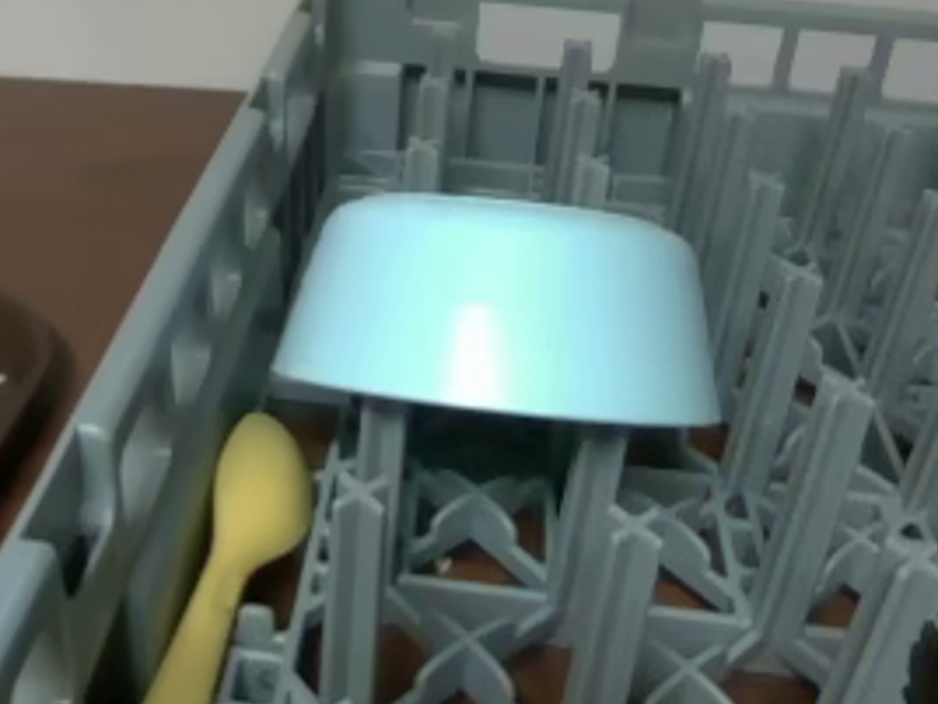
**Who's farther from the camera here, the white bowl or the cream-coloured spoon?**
cream-coloured spoon

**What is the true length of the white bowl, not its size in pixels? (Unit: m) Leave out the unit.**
0.10

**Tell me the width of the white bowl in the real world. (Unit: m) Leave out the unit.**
0.05

